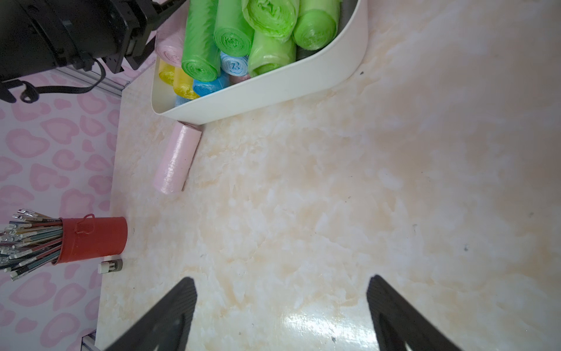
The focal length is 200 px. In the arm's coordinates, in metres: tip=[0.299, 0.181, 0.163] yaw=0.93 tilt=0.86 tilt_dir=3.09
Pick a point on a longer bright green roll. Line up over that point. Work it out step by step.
Longer bright green roll: pixel (271, 16)
Where the gripper would land: (353, 252)
Error right in the picture ≈ -0.036 m
Error up in the picture ≈ 0.212 m
Picture right, in the arm's axes = (cos(yaw), sin(yaw)) = (cos(0.93), sin(0.93)) = (0.598, 0.802)
Picture up, in the arm's axes = (-sin(yaw), cos(yaw)) = (-0.802, 0.598)
Move = error right × picture right + error up × picture up = -0.036 × (0.598, 0.802) + 0.212 × (-0.802, 0.598) = (-0.192, 0.098) m
Goal = tip + move = (0.299, 0.181) + (-0.192, 0.098) = (0.107, 0.279) m
Length of the move = √((-0.192)² + 0.098²) = 0.216 m
Lined up before moving (within 0.02 m)? 0.216 ≥ 0.02, so no
